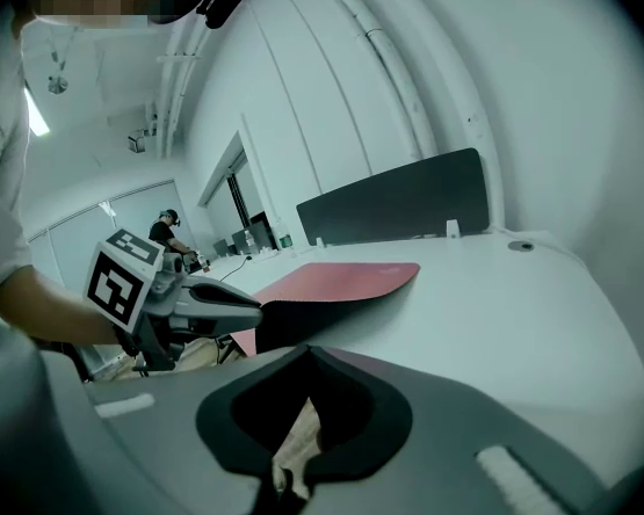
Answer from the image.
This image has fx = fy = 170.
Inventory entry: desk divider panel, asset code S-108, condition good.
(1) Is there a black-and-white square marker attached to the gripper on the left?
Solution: Yes, there is.
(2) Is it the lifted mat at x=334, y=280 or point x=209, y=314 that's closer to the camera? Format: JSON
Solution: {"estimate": "point x=209, y=314"}
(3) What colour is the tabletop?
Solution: The tabletop is white.
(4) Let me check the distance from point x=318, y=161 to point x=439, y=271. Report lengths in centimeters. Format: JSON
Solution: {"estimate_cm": 76.9}
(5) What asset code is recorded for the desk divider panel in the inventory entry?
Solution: Asset code S-108
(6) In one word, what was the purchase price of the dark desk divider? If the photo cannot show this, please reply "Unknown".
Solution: Unknown
